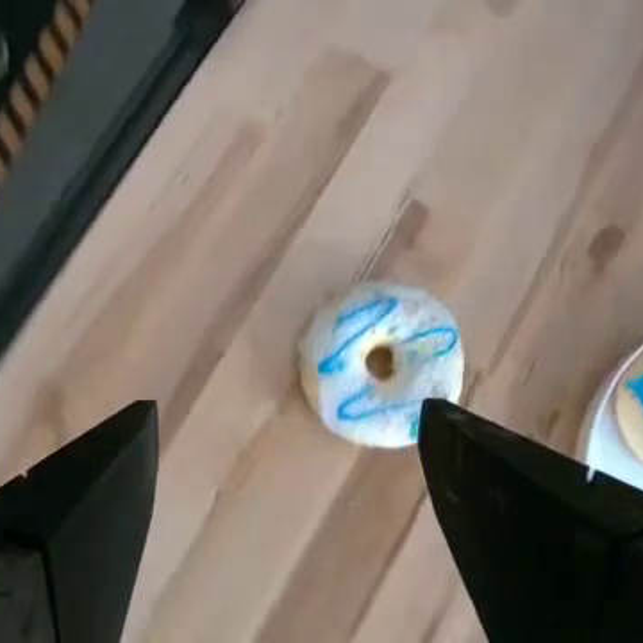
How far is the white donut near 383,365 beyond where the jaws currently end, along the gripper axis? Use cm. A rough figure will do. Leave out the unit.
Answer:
17
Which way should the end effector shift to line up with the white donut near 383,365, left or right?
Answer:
right
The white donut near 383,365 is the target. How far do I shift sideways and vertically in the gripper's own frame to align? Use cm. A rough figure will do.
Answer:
6 to the right, then 7 down
